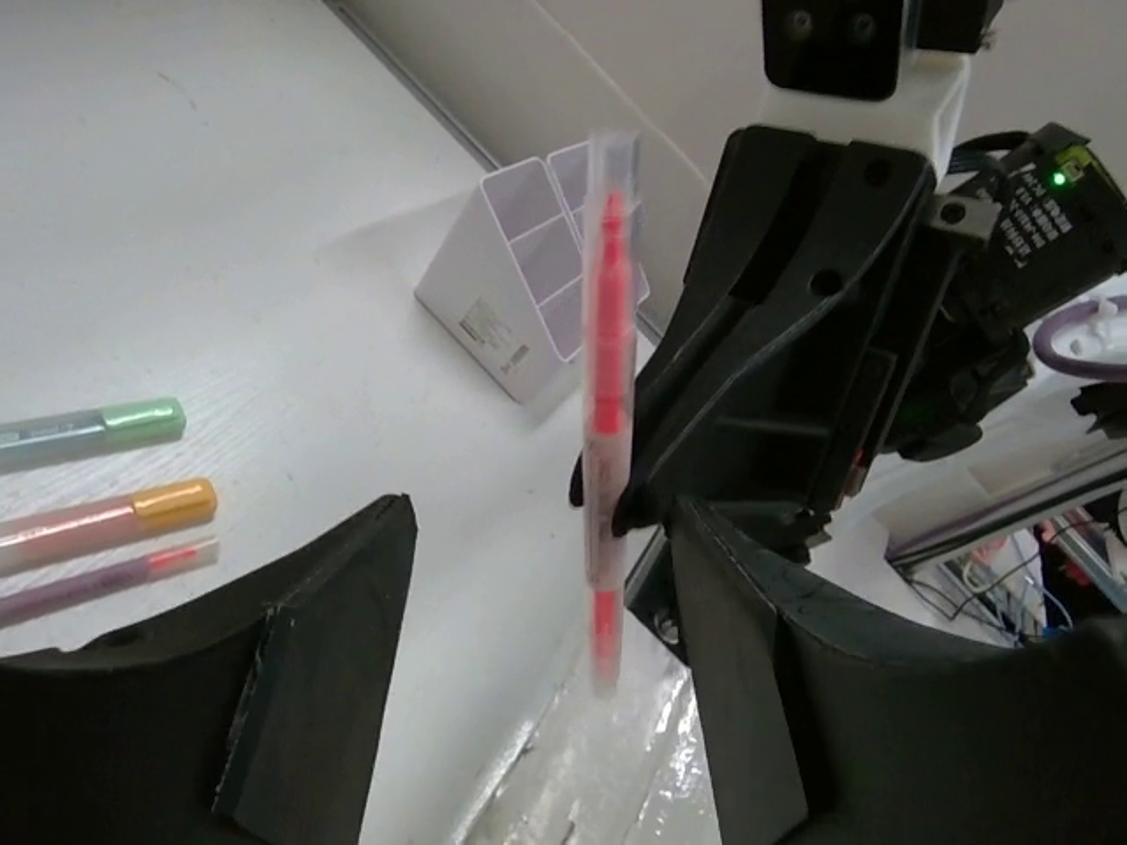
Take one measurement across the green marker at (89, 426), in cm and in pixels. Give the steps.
Actual size ≈ 2.5 cm
Edges: (86, 410), (95, 453)
Size in the image = √((95 − 86)² + (453 − 410)²) = 44 px
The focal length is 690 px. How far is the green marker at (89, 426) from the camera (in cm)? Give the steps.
Distance from the camera = focal length × actual size ÷ size in the image = 690 × 2.5 ÷ 44 = 39.2 cm
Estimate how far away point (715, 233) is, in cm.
19.1
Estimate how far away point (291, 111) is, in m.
0.640
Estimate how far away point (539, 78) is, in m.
0.773
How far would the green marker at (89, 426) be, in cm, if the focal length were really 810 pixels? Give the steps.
Distance from the camera = focal length × actual size ÷ size in the image = 810 × 2.5 ÷ 44 = 46.0 cm
